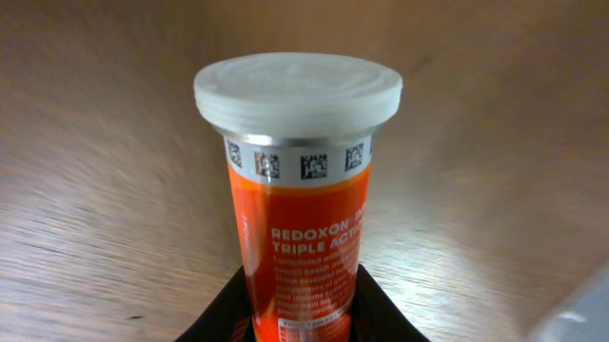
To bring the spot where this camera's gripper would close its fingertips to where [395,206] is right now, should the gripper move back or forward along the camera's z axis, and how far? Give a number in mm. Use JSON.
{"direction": "forward", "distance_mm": 40}

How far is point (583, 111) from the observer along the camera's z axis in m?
0.124

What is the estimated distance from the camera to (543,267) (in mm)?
153

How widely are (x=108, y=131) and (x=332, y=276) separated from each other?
0.103 meters

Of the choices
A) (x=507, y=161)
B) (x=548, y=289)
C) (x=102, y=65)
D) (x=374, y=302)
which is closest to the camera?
(x=374, y=302)

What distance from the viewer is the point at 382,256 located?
14.4 cm

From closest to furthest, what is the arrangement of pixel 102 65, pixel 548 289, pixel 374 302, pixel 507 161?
pixel 374 302 → pixel 102 65 → pixel 507 161 → pixel 548 289

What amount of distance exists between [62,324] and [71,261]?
38 millimetres

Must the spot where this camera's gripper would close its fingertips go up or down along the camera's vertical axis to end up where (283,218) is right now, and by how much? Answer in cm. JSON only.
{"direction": "up", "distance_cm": 2.5}

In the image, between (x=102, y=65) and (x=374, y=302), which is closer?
(x=374, y=302)

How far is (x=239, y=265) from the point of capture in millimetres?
142

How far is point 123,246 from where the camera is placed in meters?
0.134

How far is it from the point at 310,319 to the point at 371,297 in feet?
0.048

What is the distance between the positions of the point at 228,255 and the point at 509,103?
13.4 centimetres

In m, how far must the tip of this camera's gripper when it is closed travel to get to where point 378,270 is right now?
0.064

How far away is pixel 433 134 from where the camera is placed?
0.125 m

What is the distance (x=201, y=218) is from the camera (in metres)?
0.132

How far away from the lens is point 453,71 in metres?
0.116

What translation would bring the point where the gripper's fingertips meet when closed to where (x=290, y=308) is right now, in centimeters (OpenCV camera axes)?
(-0.2, -0.4, -2.7)

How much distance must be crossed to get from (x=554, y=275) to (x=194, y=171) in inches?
7.14

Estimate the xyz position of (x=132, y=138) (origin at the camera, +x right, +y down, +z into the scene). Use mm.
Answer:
(-67, -13, 118)

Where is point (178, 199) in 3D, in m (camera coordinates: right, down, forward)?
(-0.053, 0.012, 0.128)

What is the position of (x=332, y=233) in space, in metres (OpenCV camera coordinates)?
(0.005, 0.012, 0.060)

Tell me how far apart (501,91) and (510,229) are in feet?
0.216

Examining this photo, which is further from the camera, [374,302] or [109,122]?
[109,122]

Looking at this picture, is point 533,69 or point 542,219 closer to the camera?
point 533,69

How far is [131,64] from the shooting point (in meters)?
0.109
